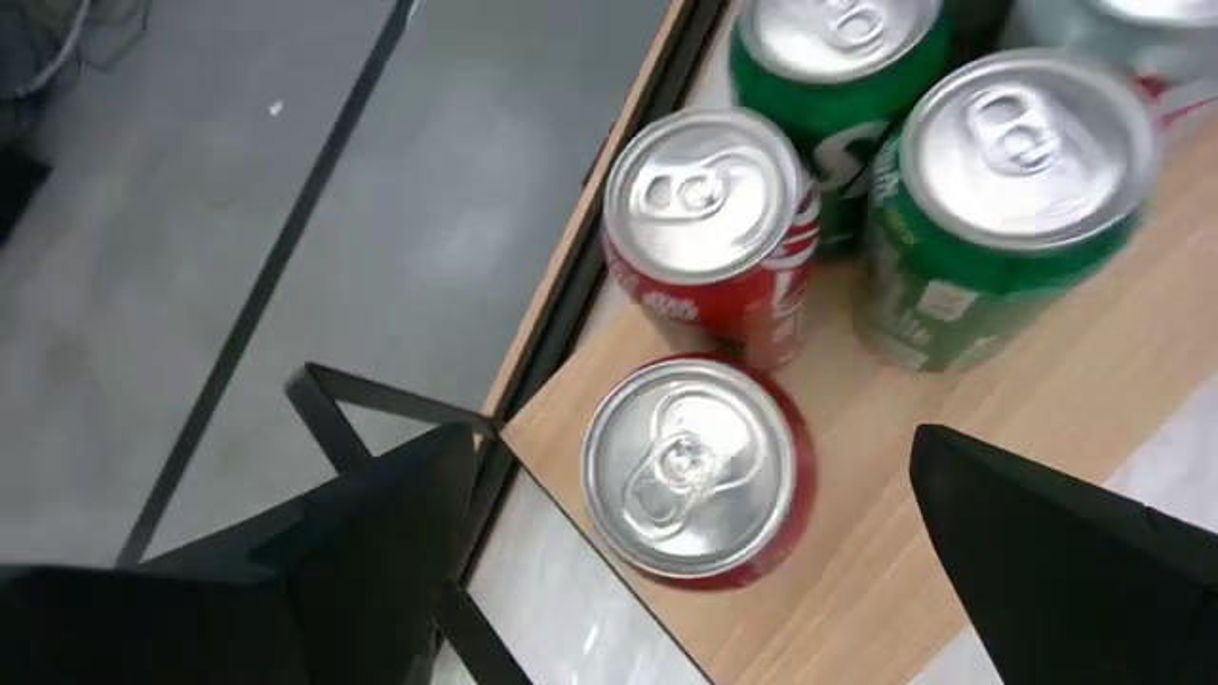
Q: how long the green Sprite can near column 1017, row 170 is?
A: approx. 12.3 cm
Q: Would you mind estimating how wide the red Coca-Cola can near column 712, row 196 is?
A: approx. 6.0 cm
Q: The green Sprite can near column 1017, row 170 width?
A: approx. 5.7 cm
